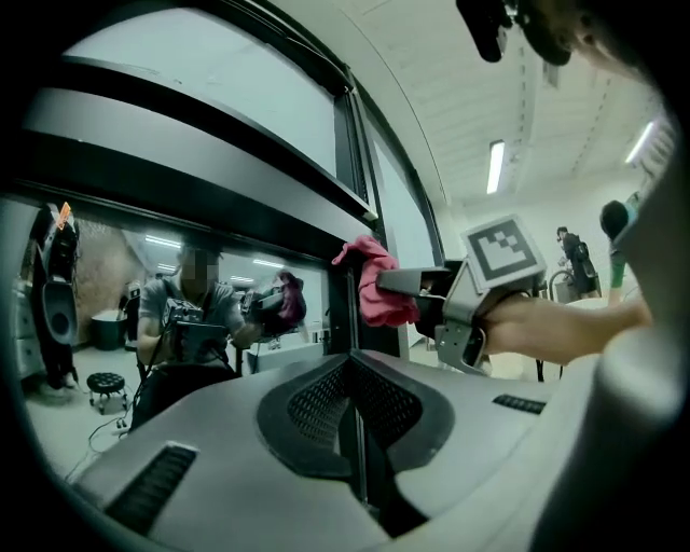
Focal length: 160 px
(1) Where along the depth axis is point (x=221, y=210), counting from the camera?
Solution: 14.0 centimetres.
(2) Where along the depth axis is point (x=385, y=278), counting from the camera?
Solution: 21.6 centimetres.
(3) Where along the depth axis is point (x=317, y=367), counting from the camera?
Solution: 8.2 centimetres.
